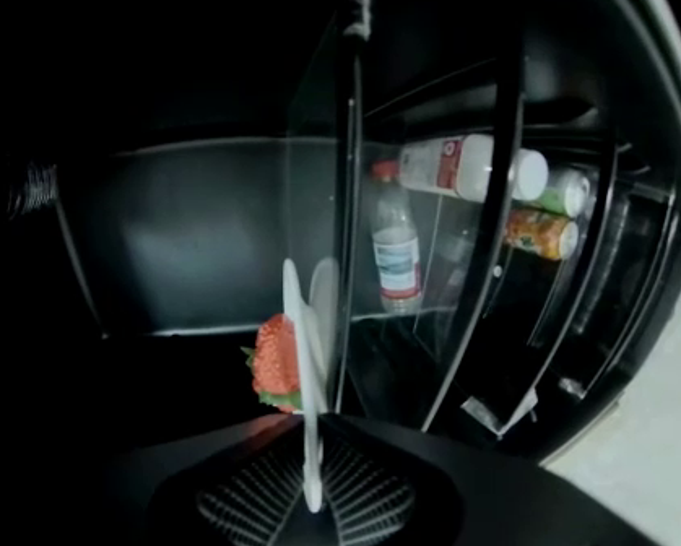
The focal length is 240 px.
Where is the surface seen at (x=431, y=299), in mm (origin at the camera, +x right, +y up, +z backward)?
(149, -43, -394)

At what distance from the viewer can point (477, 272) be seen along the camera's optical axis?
0.368 feet

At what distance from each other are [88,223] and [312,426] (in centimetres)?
39.0

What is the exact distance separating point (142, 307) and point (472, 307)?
0.412 meters

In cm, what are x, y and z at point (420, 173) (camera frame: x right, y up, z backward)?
(9.4, 11.6, -27.5)

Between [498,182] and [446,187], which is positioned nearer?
[498,182]

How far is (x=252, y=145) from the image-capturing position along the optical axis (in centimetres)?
26.6

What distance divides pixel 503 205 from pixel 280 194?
258 mm

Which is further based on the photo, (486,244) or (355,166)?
(486,244)

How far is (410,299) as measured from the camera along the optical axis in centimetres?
37.6

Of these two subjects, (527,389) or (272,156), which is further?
(272,156)

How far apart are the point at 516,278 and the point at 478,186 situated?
1.037 ft

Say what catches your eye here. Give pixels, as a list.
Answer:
- plate [317,303]

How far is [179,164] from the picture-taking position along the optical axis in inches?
9.88

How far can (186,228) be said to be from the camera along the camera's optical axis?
0.926ft

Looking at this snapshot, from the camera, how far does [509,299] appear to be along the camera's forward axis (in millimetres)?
439

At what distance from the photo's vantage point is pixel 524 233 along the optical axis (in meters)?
0.343

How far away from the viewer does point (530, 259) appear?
392mm
